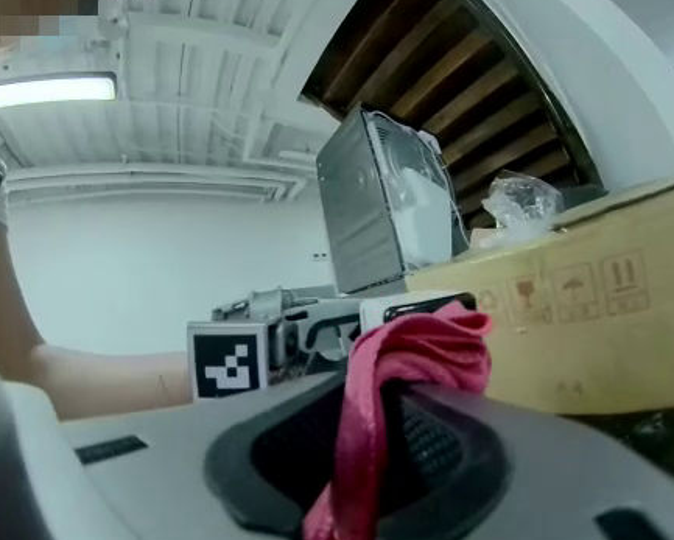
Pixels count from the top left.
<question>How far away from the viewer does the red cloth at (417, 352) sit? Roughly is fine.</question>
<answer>10 cm from the camera.</answer>
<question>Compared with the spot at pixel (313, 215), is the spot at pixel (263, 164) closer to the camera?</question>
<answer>yes</answer>
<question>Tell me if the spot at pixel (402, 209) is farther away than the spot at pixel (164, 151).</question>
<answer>no</answer>
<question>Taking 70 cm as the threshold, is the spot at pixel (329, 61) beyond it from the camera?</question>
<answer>yes</answer>
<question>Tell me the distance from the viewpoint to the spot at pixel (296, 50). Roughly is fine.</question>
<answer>Maybe 113 cm.</answer>
